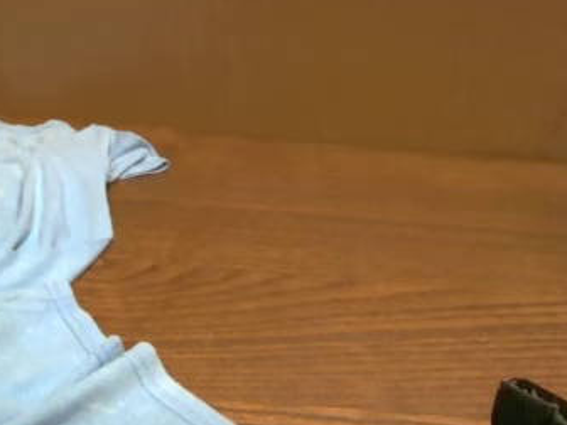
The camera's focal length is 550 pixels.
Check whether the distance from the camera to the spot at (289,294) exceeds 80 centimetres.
Nope
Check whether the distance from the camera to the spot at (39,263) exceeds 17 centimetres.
Yep
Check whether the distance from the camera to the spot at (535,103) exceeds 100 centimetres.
Nope
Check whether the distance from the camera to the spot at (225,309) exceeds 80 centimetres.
Nope
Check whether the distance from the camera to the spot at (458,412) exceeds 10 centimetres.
Yep
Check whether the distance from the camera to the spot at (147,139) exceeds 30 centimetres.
Yep
